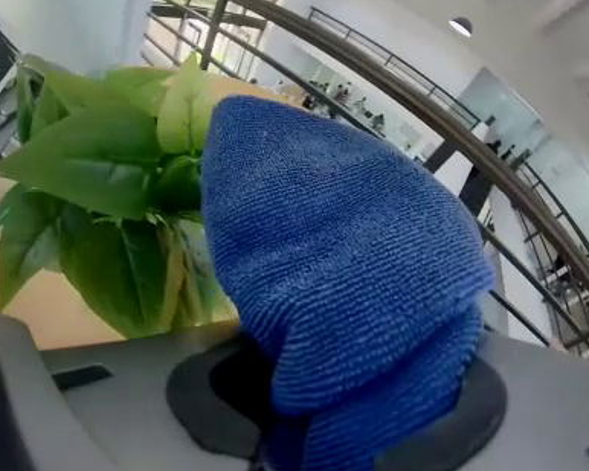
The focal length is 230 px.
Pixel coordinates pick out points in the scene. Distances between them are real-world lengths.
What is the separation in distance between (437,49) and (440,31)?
411 mm

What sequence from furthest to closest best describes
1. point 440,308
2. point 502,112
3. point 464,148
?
1. point 502,112
2. point 464,148
3. point 440,308

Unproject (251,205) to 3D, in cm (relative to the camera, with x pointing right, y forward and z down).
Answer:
(-1.5, 8.1, -1.0)

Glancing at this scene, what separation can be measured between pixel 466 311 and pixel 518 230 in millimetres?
4624

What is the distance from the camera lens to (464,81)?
134.25 inches

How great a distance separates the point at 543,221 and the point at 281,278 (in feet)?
3.349

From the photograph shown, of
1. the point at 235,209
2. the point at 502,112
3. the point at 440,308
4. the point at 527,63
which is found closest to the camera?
the point at 440,308

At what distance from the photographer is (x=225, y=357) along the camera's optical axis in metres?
0.071

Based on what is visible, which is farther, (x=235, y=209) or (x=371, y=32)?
(x=371, y=32)

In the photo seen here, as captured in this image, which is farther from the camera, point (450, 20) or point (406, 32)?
point (406, 32)

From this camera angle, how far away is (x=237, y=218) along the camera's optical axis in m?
0.083

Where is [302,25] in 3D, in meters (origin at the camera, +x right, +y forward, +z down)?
(-0.002, 0.687, -0.820)

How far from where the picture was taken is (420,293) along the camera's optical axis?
6.1cm

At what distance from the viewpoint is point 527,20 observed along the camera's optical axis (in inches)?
67.92

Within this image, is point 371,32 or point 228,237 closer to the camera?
point 228,237

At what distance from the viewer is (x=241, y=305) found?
0.080m

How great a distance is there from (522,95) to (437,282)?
235.07 inches

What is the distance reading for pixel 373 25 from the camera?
12.234 ft

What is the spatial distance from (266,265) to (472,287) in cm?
6.6

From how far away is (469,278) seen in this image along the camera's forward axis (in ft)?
0.195

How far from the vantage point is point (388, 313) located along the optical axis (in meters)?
0.062

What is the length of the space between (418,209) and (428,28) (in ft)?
19.420

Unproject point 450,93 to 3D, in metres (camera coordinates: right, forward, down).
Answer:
(3.453, 3.782, -3.130)
